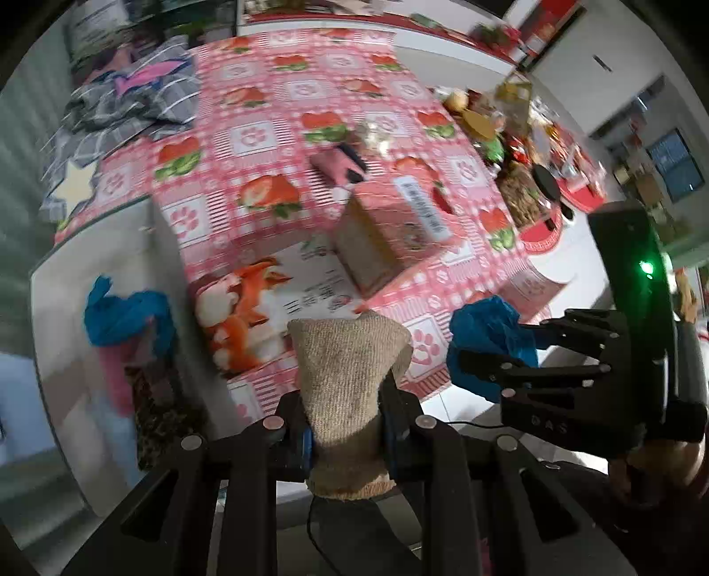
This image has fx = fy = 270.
Q: How much further from the lens than the spot at pixel (222, 273) is the spot at pixel (295, 95)? Use a full sentence.
A: Compared with the spot at pixel (222, 273), the spot at pixel (295, 95) is farther from the lens by 0.098 metres.
Q: Distance between the spot at pixel (130, 190) and the spot at pixel (375, 391) please
Use a full sentence.
A: The straight-line distance between the spot at pixel (130, 190) and the spot at pixel (375, 391) is 0.436 metres.
Q: What's the spatial distance between the spot at pixel (178, 238) and the spot at pixel (200, 362)? Use a full sentence.
A: The 3D distance between the spot at pixel (178, 238) and the spot at pixel (200, 362) comes to 0.184 metres.
Q: Now find how far the spot at pixel (295, 95) is from the spot at pixel (272, 403). Use a full sentence.
A: A string stretched from the spot at pixel (272, 403) to the spot at pixel (295, 95) would measure 0.515 metres.
Q: Is the spot at pixel (178, 238) out past 0.6 metres from the camera? (Y/N)
A: N
